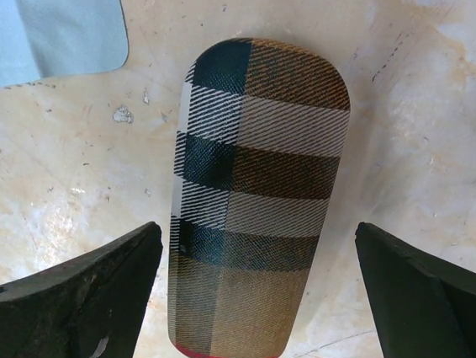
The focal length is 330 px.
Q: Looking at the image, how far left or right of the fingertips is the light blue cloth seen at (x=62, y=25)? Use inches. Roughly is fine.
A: 3 in left.
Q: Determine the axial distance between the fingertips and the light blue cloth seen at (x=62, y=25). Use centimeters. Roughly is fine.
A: 6 cm.
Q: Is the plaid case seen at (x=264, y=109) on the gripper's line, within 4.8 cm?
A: Nope.
